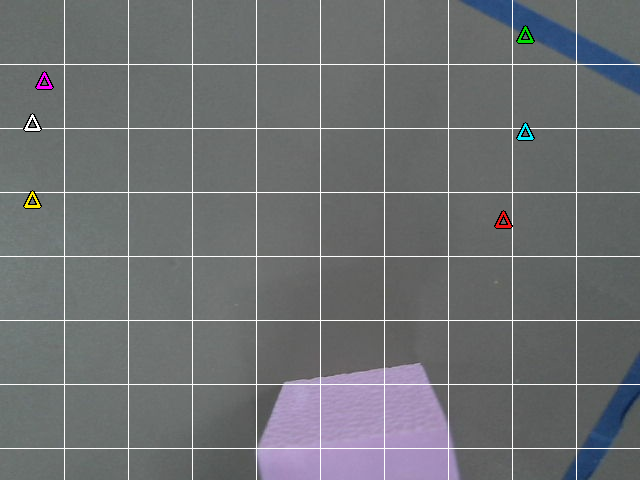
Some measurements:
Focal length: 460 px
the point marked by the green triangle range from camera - 18.9 centimetres
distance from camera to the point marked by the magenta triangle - 20.4 centimetres
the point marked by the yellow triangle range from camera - 20.8 centimetres
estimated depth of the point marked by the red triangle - 19.4 centimetres
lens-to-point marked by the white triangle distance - 20.6 centimetres
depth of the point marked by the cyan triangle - 19.1 centimetres
